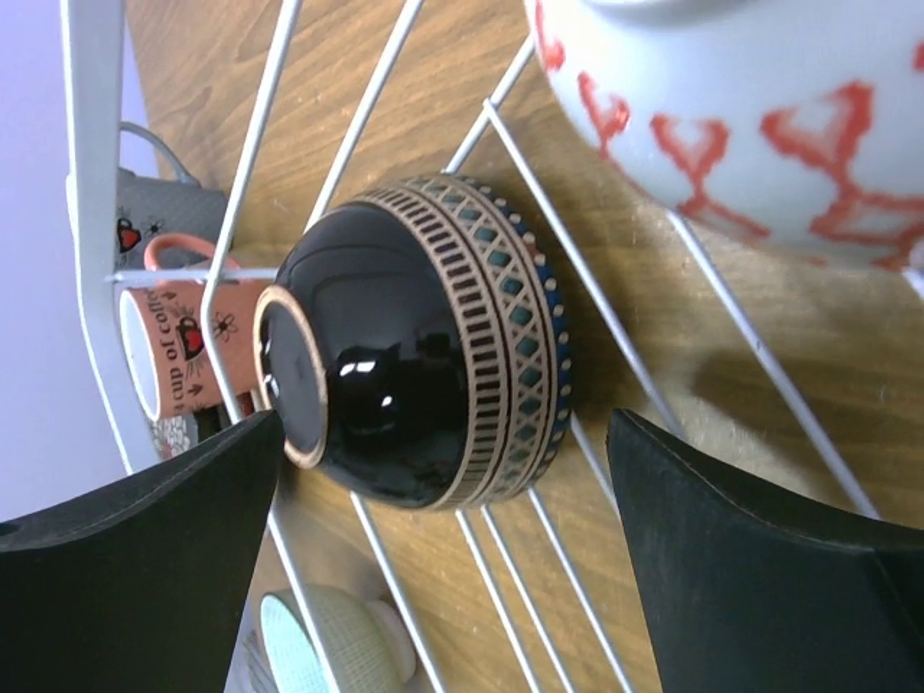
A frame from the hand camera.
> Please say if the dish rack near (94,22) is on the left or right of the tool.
left
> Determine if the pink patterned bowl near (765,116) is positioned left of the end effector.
no
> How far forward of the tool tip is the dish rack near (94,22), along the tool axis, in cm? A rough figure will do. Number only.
4
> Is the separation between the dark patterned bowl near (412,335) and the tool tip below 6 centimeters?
yes
